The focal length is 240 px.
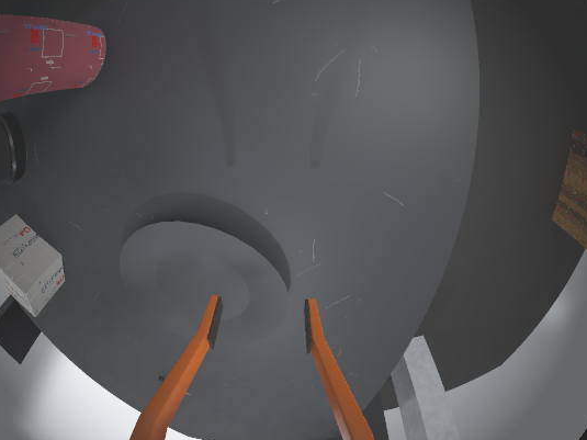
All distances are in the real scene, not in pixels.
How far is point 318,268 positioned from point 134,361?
43.3 centimetres

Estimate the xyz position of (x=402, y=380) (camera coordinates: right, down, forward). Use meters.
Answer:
(0.922, 1.323, 1.497)

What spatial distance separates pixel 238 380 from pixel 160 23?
0.479 metres

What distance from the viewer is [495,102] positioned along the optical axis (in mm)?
781

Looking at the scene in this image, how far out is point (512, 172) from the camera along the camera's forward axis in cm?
96.8

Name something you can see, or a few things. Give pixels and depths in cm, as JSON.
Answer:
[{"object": "box", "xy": [29, 263], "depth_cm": 15.1}, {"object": "plate", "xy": [198, 270], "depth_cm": 20.1}]

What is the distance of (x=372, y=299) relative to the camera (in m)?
0.233

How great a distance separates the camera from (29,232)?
172 mm

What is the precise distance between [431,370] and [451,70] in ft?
6.689

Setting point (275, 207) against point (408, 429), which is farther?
point (408, 429)

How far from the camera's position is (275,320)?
8.74 inches

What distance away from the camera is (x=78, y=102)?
0.394ft

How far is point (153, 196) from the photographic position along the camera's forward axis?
0.168 metres

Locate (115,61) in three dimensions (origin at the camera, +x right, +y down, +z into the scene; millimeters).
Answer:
(-131, -118, 111)

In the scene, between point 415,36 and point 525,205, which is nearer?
point 415,36

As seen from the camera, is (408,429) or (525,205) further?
(408,429)

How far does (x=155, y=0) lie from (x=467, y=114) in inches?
9.95

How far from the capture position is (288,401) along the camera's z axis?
40.2 centimetres
